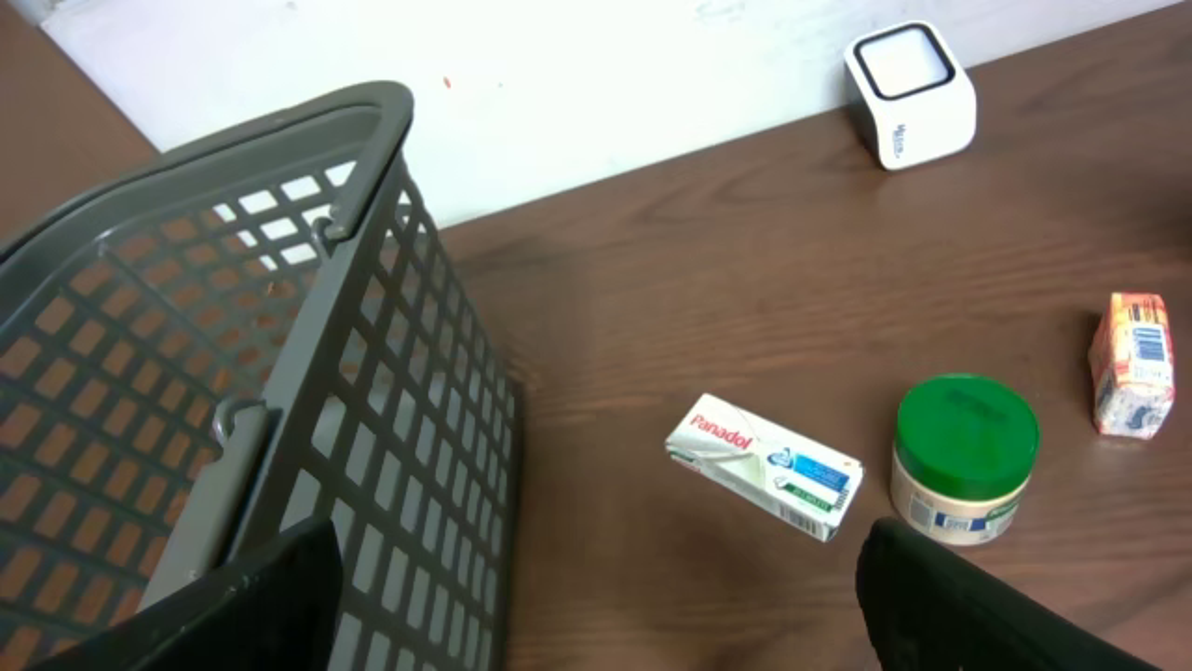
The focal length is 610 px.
If a crop mistakenly cut the green-lidded jar out of the photo, which half was removed, left or right? right
In top-left-origin pixel coordinates, is the y of the white barcode scanner minus the y of the green-lidded jar positive or negative? negative
